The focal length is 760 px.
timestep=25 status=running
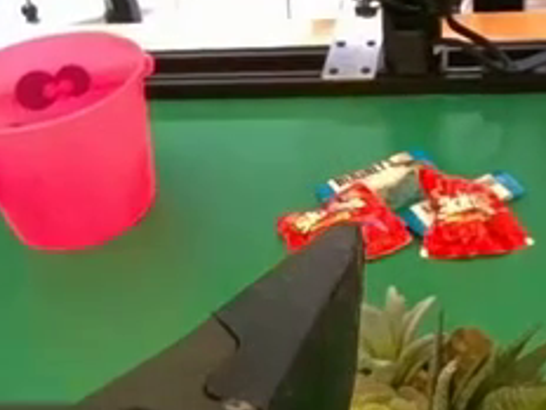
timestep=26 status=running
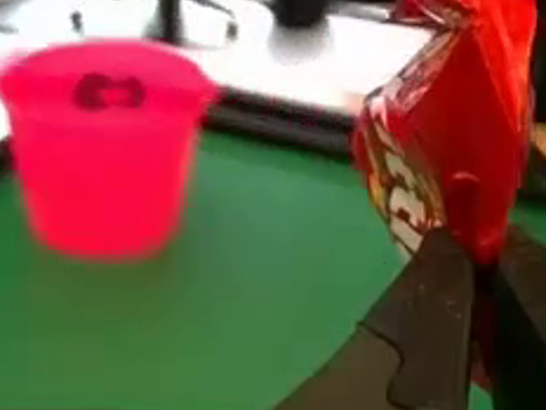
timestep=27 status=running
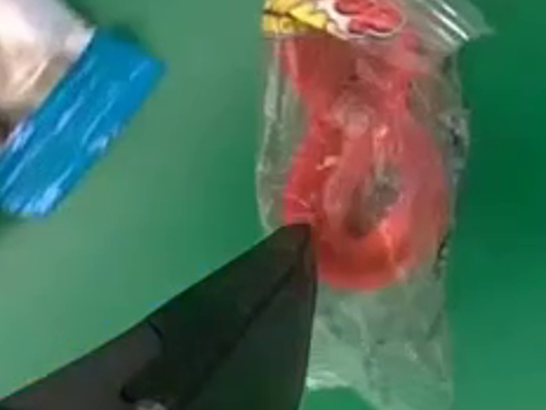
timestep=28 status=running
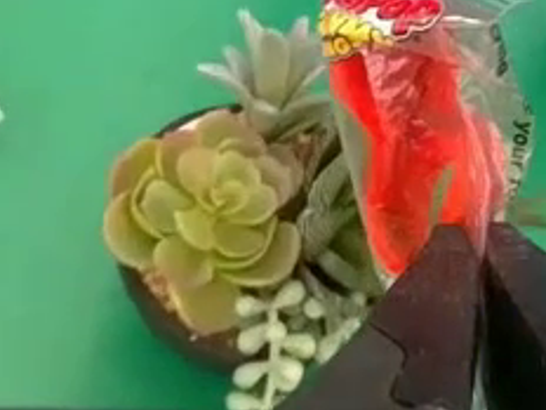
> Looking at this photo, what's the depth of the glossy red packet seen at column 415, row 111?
105 millimetres
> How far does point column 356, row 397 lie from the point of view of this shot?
63 millimetres
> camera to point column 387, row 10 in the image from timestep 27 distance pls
101 millimetres
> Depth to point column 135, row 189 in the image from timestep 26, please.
538 millimetres
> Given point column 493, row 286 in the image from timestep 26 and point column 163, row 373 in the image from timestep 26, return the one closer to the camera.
Point column 493, row 286 in the image from timestep 26
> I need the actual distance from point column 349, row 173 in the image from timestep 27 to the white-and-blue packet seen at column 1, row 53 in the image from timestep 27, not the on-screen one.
53 millimetres
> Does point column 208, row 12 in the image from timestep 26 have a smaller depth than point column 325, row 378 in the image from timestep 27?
No
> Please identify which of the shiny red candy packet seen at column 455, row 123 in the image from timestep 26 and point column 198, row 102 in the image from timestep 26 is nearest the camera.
The shiny red candy packet seen at column 455, row 123 in the image from timestep 26
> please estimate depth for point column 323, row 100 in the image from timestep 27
106 millimetres
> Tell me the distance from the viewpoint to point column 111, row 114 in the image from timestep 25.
534 millimetres
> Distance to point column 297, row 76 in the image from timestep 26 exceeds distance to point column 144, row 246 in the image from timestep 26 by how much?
2261 millimetres
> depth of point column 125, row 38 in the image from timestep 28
374 millimetres
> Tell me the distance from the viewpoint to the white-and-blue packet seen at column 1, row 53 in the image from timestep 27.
114 millimetres
